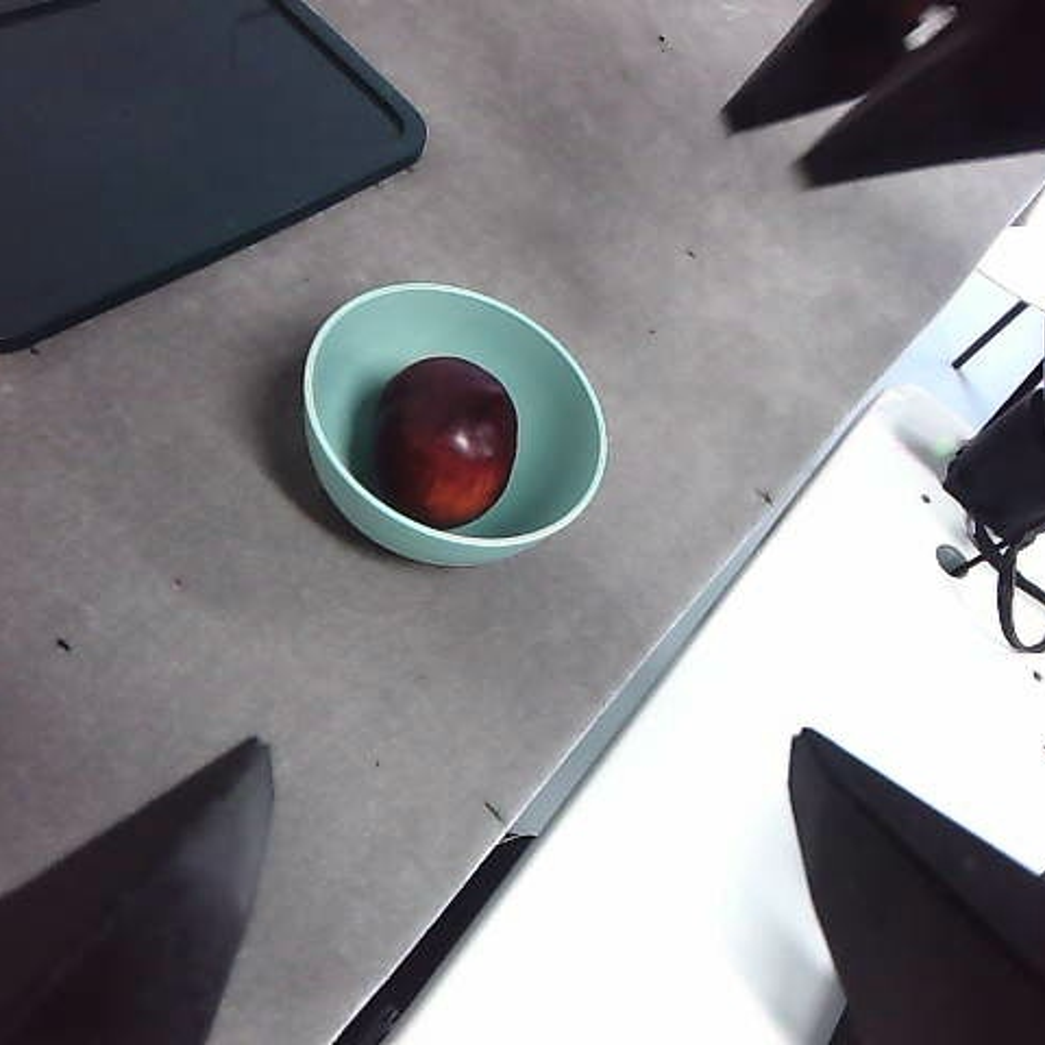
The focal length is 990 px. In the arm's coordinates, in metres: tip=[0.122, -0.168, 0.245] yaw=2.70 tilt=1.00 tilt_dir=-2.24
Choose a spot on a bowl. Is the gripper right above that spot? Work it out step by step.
Bowl: at (564, 469)
Where the gripper would land: (293, 1030)
Gap right in the picture ≈ 0.079 m
Gap up in the picture ≈ 0.205 m
Picture right, in the arm's axes = (cos(yaw), sin(yaw)) = (cos(2.70), sin(2.70)) = (-0.904, 0.427)
Picture up, in the arm's axes = (-sin(yaw), cos(yaw)) = (-0.427, -0.904)
Move = gap right · picture right + gap up · picture up = 0.079 · (-0.904, 0.427) + 0.205 · (-0.427, -0.904) = (-0.159, -0.152) m
Goal = tip + move = (0.122, -0.168) + (-0.159, -0.152) = (-0.037, -0.320) m
Length of the move = √((-0.159)² + (-0.152)²) = 0.220 m
Lined up (within 0.02 m)? 0.220 ≥ 0.02, so no
